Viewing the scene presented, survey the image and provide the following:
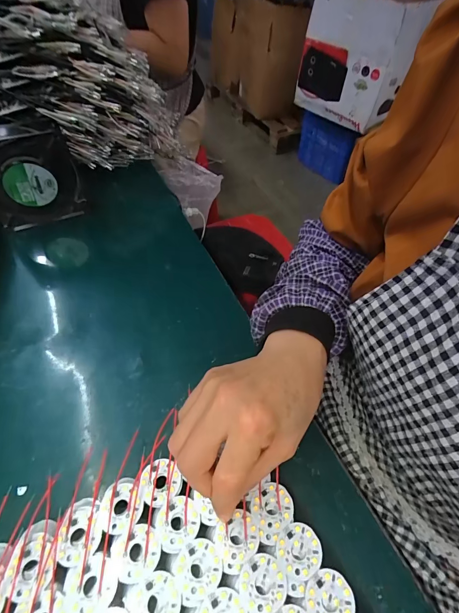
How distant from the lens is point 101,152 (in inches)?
20.69

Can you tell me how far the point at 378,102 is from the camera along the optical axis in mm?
1298

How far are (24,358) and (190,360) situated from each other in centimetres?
16.9

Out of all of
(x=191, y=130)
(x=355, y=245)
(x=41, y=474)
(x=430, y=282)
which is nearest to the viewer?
(x=430, y=282)

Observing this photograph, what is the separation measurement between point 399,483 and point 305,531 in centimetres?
11.0

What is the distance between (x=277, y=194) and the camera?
1.739 meters

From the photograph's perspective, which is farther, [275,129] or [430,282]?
[275,129]

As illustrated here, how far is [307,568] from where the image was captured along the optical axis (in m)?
0.211

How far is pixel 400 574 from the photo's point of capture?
0.731ft

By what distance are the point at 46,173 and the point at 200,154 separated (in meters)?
0.753

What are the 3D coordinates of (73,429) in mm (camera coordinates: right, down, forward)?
(-140, 110, 290)

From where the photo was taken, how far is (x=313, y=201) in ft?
5.926

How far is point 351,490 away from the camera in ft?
0.840

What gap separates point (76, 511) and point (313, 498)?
180 mm

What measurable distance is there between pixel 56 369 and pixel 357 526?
308 mm

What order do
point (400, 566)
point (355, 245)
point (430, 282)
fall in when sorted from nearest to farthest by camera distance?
point (430, 282) → point (400, 566) → point (355, 245)

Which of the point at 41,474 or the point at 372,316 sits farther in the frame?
the point at 41,474

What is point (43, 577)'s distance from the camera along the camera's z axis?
0.215 meters

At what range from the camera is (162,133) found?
1.798ft

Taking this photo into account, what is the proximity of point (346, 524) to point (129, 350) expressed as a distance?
255 millimetres

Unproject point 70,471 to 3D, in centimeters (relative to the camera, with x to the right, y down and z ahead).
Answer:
(-13.1, 13.6, 26.9)

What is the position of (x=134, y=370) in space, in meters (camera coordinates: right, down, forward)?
(-0.096, 0.065, 0.325)

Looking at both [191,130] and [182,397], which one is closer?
[182,397]
